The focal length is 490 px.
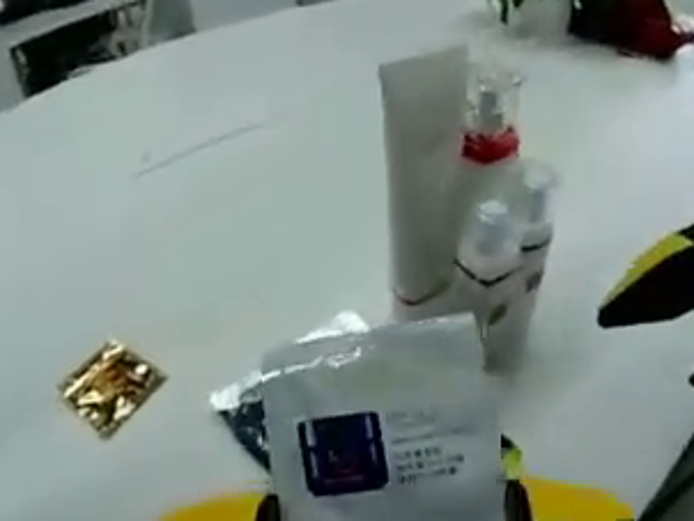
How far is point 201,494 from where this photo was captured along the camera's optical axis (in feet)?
0.829

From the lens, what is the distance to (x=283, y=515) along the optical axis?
117 mm

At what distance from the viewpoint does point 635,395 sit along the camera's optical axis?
276 mm

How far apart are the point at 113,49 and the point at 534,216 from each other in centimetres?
239.0

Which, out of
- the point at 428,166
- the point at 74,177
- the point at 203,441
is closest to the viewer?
the point at 428,166

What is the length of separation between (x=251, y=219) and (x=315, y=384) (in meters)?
0.338

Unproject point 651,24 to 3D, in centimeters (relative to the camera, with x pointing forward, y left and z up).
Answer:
(79.7, -64.0, 50.6)

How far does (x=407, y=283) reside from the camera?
11.99 inches

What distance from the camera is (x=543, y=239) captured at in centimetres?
26.8

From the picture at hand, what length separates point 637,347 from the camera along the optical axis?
304mm

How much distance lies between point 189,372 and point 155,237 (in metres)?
0.173

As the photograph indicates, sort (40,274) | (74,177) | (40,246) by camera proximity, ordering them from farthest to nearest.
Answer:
(74,177) > (40,246) > (40,274)

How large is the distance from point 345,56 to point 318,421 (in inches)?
31.08

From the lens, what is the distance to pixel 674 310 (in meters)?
0.158

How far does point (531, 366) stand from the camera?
1.000 feet

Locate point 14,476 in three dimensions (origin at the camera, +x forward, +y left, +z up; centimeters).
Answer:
(25.4, 23.1, -14.7)

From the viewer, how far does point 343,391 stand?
127mm

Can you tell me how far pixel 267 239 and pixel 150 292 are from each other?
0.112m

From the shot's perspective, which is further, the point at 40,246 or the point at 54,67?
the point at 54,67

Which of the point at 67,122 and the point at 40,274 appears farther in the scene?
the point at 67,122

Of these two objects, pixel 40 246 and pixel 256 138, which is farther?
pixel 256 138

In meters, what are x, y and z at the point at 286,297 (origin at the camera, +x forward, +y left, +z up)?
(0.371, 0.047, -0.028)

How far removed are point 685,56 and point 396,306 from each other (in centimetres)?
106.9
